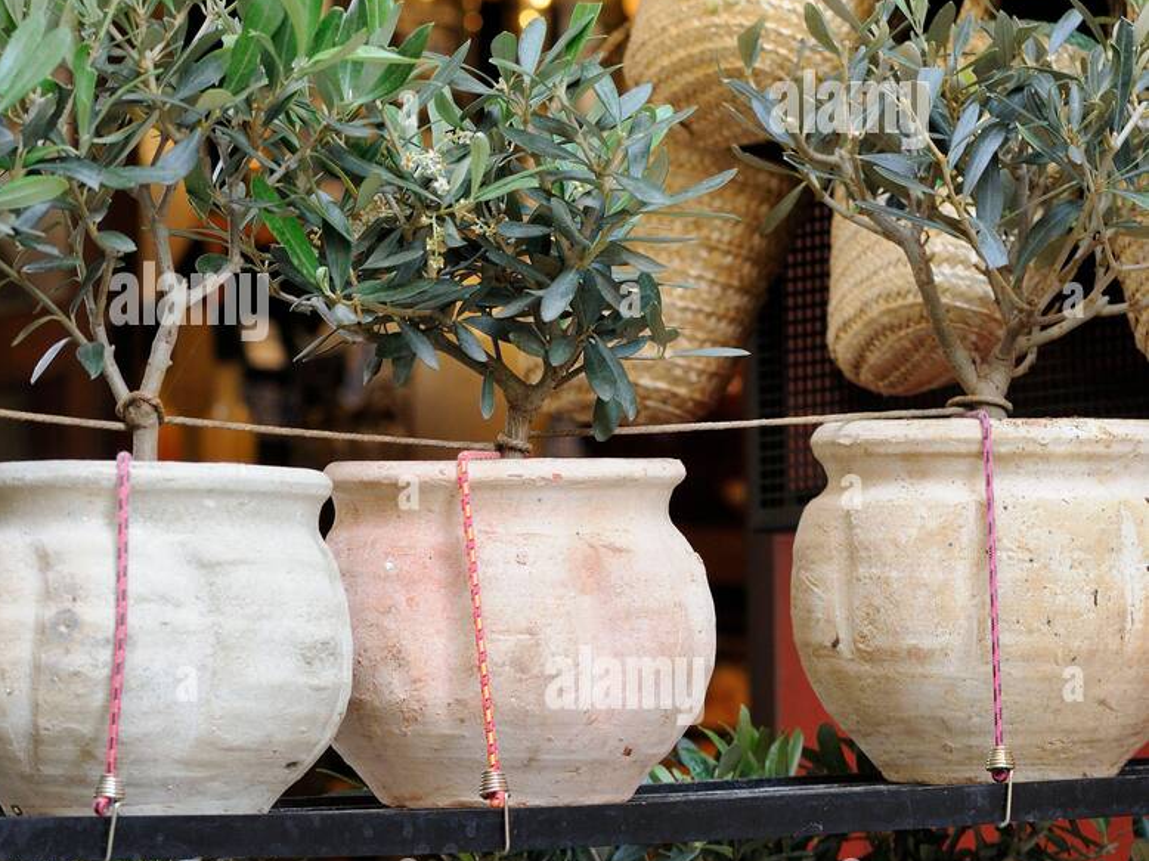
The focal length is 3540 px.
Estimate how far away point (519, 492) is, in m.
1.515
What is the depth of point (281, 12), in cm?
148.9
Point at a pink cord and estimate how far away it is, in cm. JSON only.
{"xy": [993, 587], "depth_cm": 159.5}
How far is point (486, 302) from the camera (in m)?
1.573
